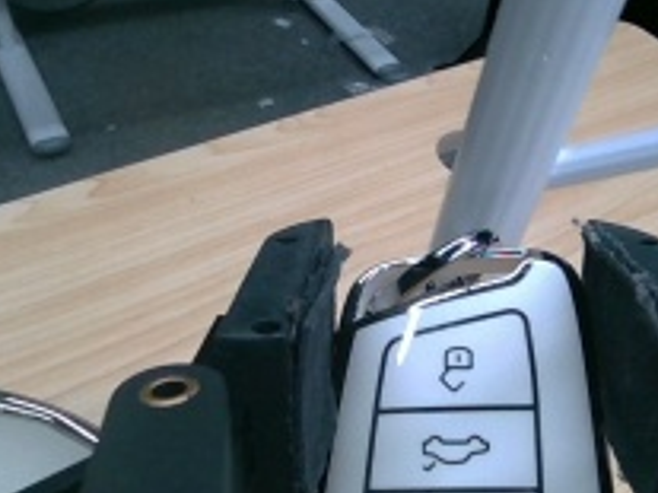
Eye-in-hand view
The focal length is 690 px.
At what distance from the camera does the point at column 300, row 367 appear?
0.078 metres

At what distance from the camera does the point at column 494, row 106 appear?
0.127 metres

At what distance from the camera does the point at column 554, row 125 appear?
0.125 metres

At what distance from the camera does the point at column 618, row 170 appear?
0.131 metres

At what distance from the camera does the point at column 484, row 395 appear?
0.084 metres

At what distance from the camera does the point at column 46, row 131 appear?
1.345 metres

